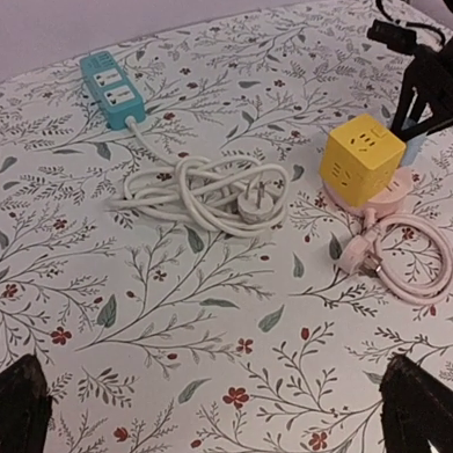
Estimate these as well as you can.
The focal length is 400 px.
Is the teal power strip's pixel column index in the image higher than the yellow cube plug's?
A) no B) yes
A) no
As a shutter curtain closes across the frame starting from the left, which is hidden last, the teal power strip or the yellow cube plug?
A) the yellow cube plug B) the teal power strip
A) the yellow cube plug
